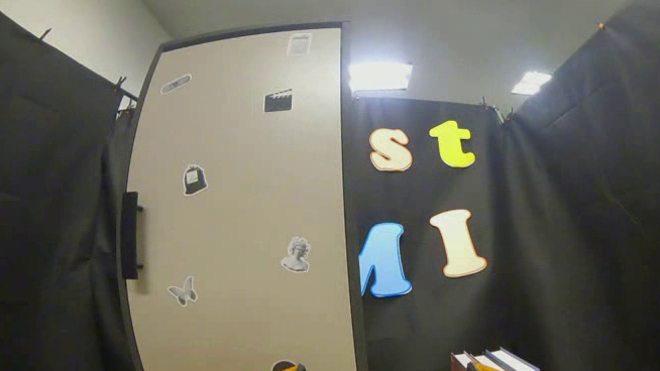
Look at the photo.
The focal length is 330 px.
<question>farther from camera: the point at <467, 131> than the point at <626, 158>? Return a boolean.</question>
<answer>true</answer>
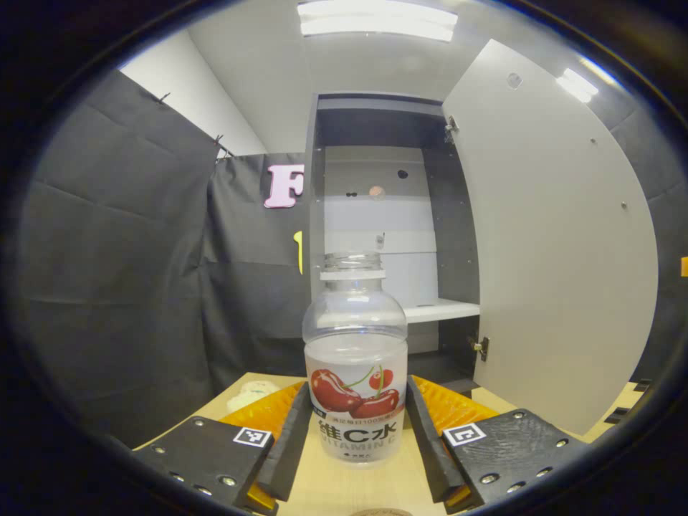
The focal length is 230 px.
<question>farther from camera: the point at <197, 311> than the cabinet at pixel <387, 215>? Return a boolean.</question>
<answer>true</answer>
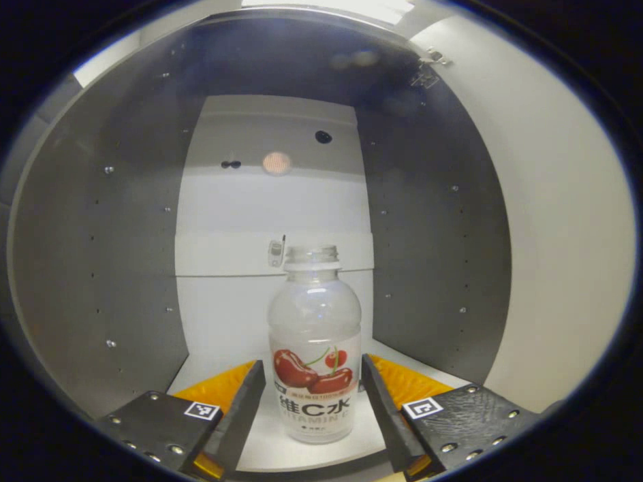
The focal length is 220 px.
<question>farther from camera: the point at <326, 297> than the point at <275, 216>? Return a boolean.</question>
<answer>false</answer>
